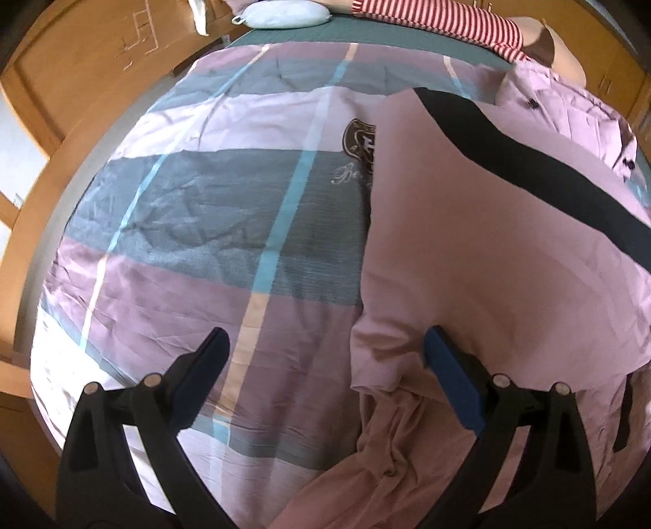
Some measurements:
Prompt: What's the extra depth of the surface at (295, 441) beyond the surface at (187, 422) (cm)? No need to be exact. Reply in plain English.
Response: Relative to the camera, the surface at (295, 441) is deeper than the surface at (187, 422) by 8 centimetres.

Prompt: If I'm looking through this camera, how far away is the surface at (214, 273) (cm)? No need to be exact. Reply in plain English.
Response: In camera coordinates, the surface at (214, 273) has a depth of 20 centimetres.

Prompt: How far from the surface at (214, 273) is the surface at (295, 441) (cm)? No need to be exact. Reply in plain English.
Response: Measured in 3D, the distance from the surface at (295, 441) to the surface at (214, 273) is 15 centimetres.

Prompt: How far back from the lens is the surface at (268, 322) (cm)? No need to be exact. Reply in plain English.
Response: In this image, the depth of the surface at (268, 322) is roughly 18 centimetres.

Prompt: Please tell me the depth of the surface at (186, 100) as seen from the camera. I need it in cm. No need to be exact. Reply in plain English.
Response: The surface at (186, 100) appears at a camera distance of 34 centimetres.

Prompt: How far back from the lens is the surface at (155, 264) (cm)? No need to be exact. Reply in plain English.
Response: The camera sees the surface at (155, 264) at a depth of 21 centimetres.

